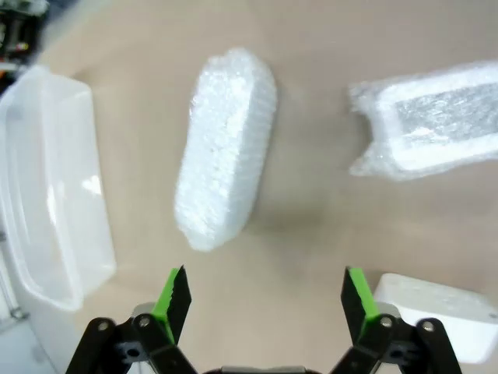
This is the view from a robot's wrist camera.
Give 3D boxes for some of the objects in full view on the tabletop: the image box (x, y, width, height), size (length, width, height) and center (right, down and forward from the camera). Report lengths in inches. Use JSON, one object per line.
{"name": "bubble wrapped package", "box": [174, 49, 103, 202], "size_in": [6.5, 2.1, 3.1], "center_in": [-0.6, -1.3, 10.0]}

